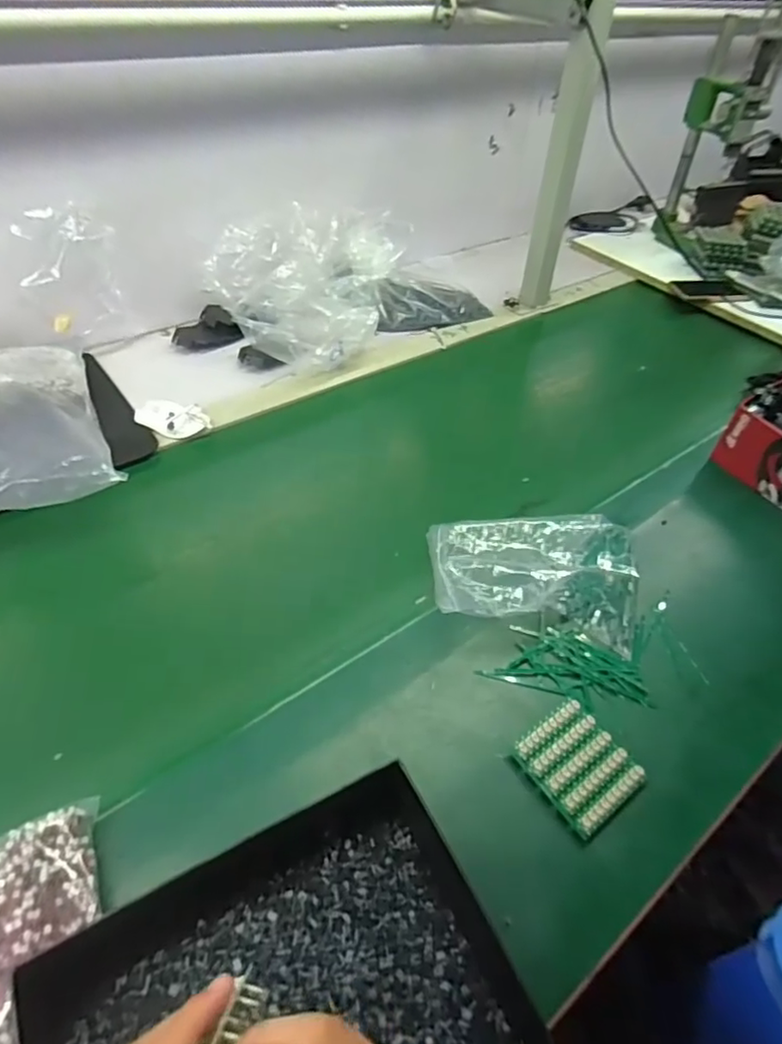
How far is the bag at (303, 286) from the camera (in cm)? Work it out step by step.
Edge pixels: (203, 263), (399, 263)
Actual size ≈ 31.1 cm
Size in the image = 399 - 203 = 196 px
Focal length ≈ 590 px
Distance = focal length * actual size / size in the image = 590 * 31.1 / 196 = 93.6 cm
